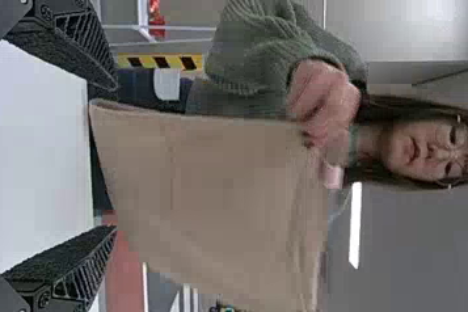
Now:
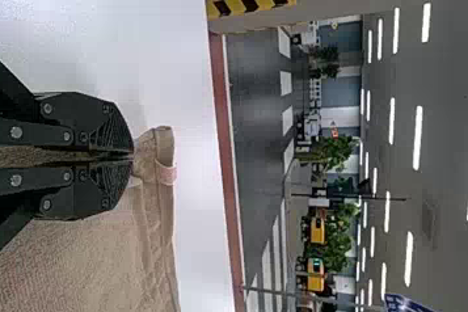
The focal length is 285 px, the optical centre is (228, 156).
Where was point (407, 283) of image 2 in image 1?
out of view
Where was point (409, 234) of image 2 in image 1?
hidden
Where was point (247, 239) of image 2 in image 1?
[153, 292]
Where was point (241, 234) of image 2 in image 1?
[147, 287]
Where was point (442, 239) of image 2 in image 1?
[334, 280]
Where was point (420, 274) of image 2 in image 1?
out of view
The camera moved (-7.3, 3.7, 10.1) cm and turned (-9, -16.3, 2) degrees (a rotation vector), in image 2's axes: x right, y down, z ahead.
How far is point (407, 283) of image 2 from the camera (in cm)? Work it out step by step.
Same point in image 1: out of view, so can't triangulate
Estimated depth ≈ 621.5 cm
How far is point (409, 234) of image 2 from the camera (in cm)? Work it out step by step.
Same point in image 1: hidden, so can't triangulate
Estimated depth ≈ 612.3 cm
